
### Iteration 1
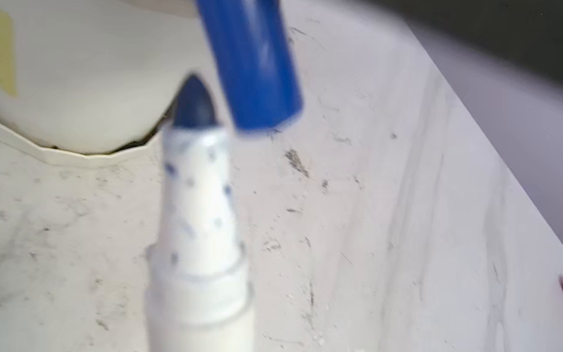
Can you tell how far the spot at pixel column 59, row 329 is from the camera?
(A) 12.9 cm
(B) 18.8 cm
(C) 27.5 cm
(B) 18.8 cm

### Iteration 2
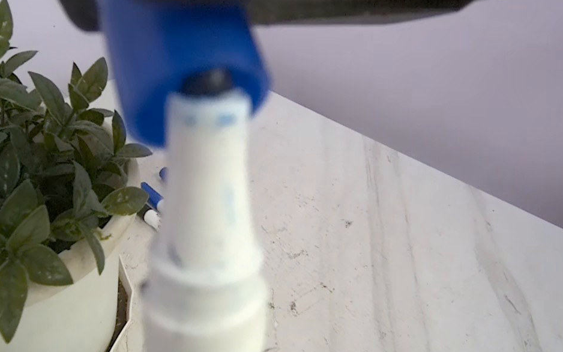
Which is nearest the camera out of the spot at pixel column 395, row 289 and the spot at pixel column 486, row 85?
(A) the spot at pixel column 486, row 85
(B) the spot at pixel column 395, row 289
(B) the spot at pixel column 395, row 289
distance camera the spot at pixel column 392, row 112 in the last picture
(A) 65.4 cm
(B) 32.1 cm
(A) 65.4 cm
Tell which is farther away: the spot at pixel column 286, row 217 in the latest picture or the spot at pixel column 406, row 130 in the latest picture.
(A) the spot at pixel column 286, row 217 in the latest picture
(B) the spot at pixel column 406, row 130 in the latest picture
(B) the spot at pixel column 406, row 130 in the latest picture
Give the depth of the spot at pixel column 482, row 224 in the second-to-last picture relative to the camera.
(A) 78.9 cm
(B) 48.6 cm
(B) 48.6 cm
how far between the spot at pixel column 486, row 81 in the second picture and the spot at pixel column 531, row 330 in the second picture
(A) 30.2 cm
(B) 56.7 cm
(A) 30.2 cm
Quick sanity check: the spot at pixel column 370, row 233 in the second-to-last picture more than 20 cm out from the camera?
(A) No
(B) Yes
(B) Yes
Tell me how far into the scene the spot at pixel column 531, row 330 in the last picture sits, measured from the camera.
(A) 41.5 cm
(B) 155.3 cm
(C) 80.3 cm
(A) 41.5 cm
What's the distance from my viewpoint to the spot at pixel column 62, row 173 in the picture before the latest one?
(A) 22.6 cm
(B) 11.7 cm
(A) 22.6 cm
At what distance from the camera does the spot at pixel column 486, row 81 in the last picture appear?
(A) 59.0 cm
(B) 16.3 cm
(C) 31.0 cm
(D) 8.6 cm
(A) 59.0 cm
